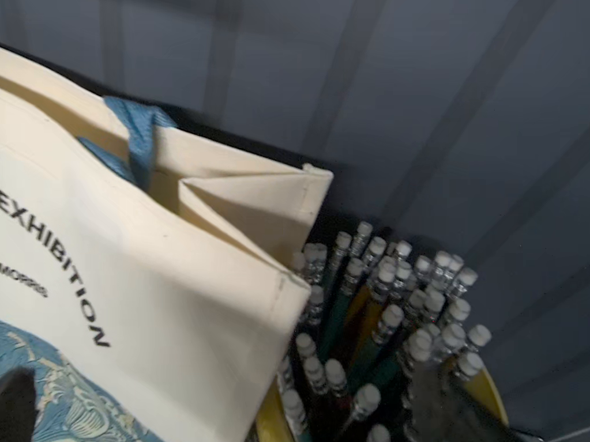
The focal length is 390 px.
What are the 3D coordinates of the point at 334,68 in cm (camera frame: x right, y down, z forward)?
(1.8, -7.0, 19.0)

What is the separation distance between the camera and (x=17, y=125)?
0.152 m

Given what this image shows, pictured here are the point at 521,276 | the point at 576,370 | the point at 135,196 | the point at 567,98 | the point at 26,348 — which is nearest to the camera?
the point at 135,196

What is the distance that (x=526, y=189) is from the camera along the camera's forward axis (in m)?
0.229

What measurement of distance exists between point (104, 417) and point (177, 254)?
167 millimetres

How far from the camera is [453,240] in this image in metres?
0.258

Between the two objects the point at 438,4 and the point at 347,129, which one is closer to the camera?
the point at 438,4

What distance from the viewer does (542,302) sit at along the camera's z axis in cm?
28.8

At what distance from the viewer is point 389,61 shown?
186 mm

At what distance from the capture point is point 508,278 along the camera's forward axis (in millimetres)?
277

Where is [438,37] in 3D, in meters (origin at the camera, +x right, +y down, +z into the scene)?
(0.062, -0.077, 0.176)

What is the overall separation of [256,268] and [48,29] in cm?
16.9

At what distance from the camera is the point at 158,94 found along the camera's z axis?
0.671 ft

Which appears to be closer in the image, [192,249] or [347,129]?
[192,249]

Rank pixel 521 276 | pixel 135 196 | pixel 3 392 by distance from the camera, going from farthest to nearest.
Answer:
1. pixel 521 276
2. pixel 135 196
3. pixel 3 392

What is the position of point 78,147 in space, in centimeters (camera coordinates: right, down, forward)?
(-8.8, -2.7, 14.2)

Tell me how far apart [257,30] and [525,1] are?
11.1cm

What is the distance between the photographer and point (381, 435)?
6.67 inches

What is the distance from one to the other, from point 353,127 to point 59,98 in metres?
0.148

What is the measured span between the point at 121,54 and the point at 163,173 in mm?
78

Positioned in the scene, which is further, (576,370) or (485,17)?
(576,370)

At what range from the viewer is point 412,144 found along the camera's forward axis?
0.215 metres

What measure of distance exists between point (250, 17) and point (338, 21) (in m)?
0.041
